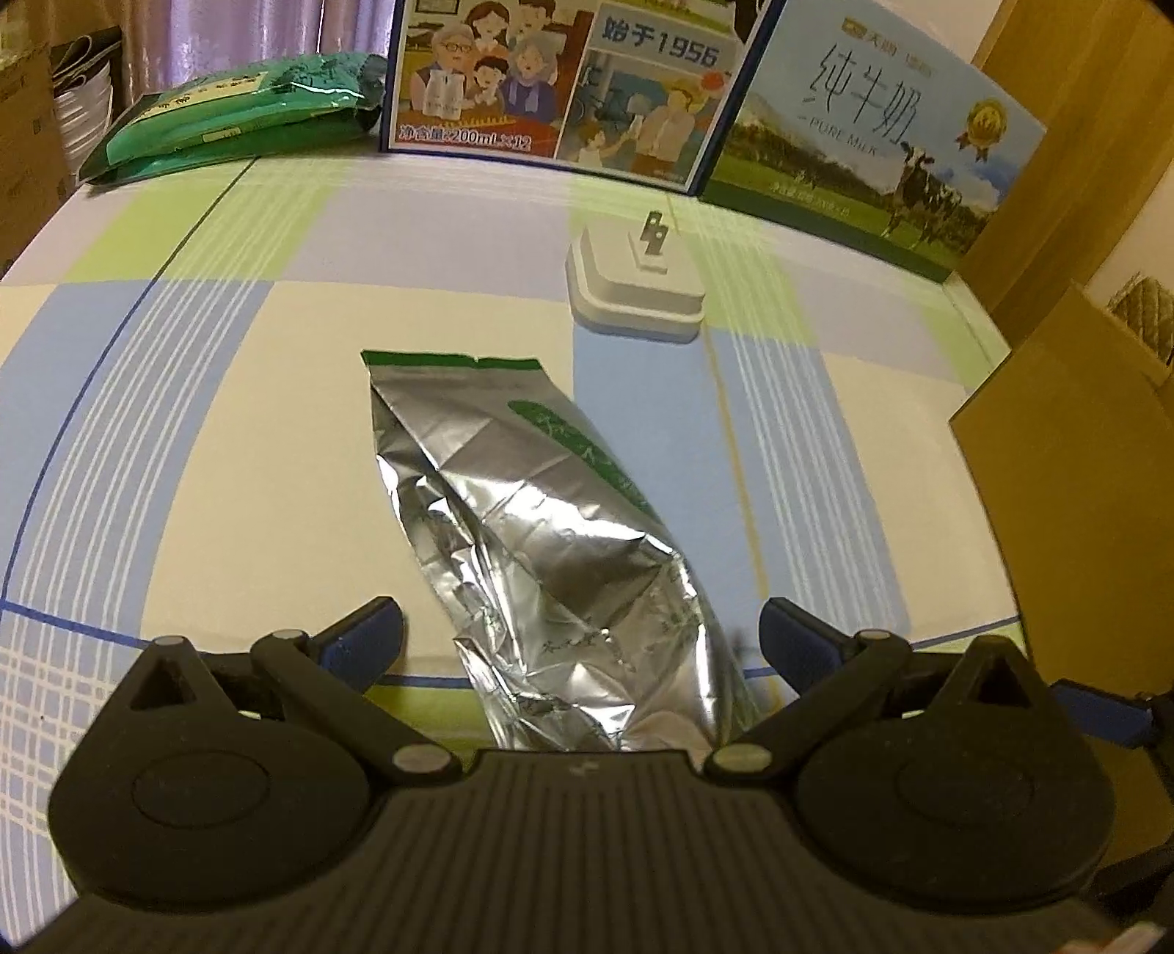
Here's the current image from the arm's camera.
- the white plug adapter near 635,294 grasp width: 65 millimeters
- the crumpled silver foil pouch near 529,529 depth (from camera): 138 millimeters
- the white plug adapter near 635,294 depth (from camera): 237 millimeters
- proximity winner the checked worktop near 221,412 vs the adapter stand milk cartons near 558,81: The checked worktop
